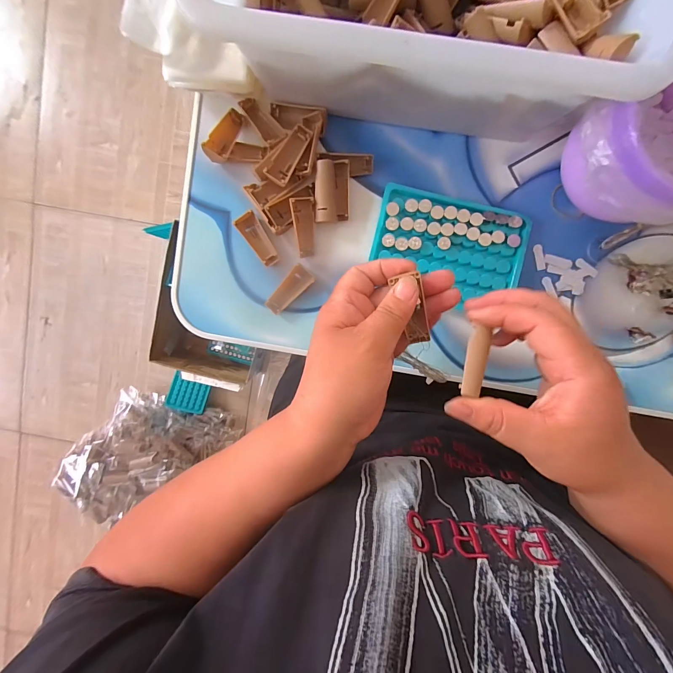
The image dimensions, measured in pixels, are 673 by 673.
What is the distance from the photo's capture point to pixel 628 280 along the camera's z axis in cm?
29.0

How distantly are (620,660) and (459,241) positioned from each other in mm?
272

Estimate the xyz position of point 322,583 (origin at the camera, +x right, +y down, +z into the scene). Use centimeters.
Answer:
(-0.7, 12.7, 16.9)

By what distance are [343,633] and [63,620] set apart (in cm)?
17.4

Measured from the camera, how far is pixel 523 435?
7.40 inches

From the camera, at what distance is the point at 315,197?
0.29 meters

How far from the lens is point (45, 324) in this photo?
33.84 inches

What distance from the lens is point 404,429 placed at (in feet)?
1.01

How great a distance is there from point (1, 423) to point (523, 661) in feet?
4.03

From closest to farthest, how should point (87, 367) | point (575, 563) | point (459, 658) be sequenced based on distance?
point (459, 658), point (575, 563), point (87, 367)

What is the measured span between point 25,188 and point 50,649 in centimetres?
111.8

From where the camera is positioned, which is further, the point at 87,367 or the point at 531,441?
the point at 87,367

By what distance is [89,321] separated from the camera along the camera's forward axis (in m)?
0.84

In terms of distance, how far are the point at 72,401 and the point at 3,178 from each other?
606mm

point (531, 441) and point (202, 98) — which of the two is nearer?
point (531, 441)

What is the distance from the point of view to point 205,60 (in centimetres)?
26.2

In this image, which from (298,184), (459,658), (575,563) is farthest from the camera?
(298,184)

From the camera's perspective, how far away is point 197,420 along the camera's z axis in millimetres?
817

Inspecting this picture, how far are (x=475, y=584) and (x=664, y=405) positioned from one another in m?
0.28

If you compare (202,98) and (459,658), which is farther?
(202,98)

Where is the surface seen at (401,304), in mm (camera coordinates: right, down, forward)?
(42, -21, 211)

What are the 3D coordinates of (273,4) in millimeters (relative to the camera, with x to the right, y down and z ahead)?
(-46, -245, 244)

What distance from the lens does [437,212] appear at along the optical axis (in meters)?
0.29
